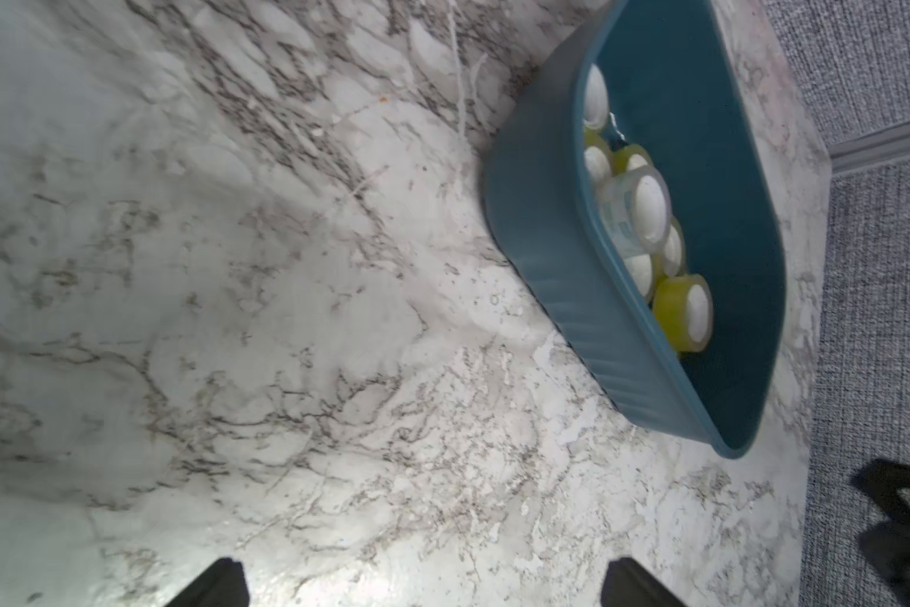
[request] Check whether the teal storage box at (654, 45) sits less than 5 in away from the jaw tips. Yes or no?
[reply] No
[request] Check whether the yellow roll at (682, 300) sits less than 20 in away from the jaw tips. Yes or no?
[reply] Yes
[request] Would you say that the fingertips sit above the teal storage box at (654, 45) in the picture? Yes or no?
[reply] No
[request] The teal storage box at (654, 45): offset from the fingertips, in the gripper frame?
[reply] Right 5.2 in; up 5.2 in; forward 8.1 in
